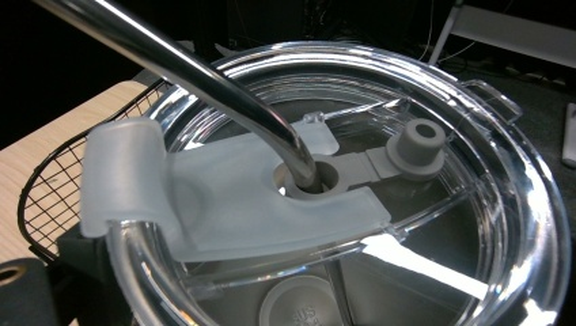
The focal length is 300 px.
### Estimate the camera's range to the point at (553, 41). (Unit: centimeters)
135.4 cm

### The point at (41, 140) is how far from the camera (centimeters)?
43.9 cm

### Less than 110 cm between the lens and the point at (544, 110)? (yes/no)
No

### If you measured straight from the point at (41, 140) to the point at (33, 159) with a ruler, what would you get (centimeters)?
3.9 cm

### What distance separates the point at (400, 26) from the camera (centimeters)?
144.1 cm

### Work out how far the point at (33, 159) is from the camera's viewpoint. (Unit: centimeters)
41.4 cm

